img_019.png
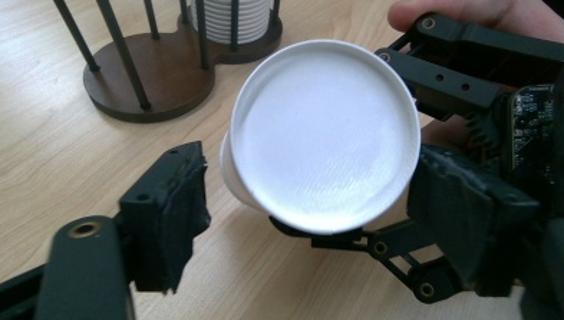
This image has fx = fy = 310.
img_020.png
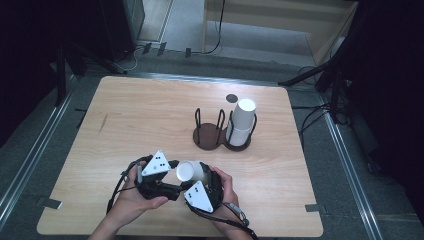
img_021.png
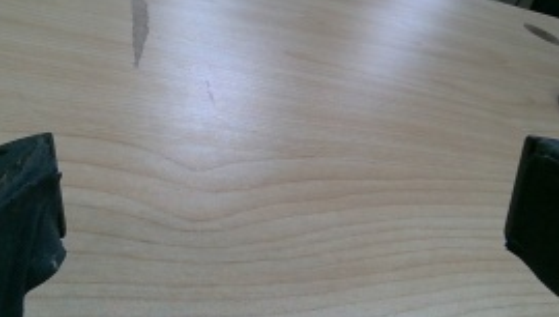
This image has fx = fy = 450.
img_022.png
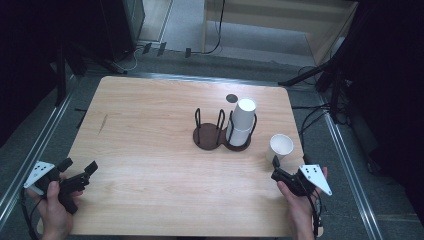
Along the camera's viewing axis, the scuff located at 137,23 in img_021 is 240 millimetres out.
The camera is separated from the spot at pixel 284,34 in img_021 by 297 millimetres.
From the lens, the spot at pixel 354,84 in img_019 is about 93 millimetres away.
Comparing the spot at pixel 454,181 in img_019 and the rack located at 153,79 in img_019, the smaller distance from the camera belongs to the spot at pixel 454,181 in img_019.
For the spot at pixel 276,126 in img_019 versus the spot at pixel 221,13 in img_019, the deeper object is the spot at pixel 221,13 in img_019.
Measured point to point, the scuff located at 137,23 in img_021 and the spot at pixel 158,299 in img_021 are 166 millimetres apart.
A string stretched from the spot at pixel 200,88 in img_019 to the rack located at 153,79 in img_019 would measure 40 millimetres.
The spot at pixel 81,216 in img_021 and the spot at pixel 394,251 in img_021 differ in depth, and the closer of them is the spot at pixel 81,216 in img_021.
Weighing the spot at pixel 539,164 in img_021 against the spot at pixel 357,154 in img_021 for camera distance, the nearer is the spot at pixel 539,164 in img_021.
